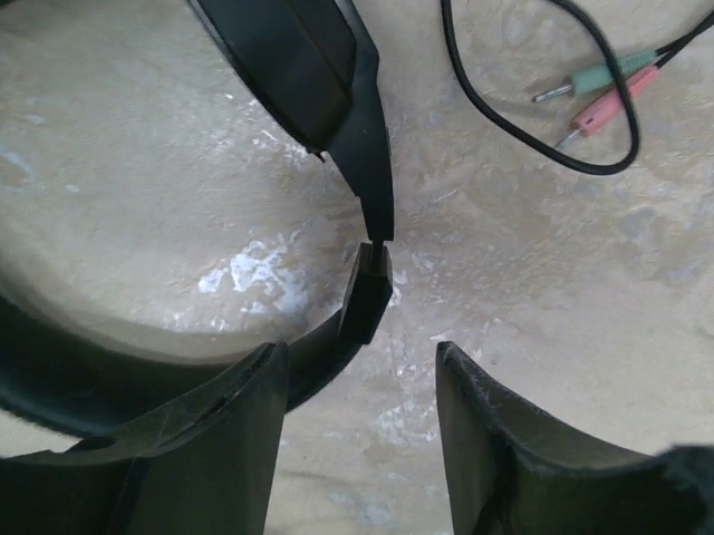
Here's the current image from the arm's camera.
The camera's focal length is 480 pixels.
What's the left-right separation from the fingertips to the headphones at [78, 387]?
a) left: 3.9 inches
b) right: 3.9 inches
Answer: a) left: 3.9 inches
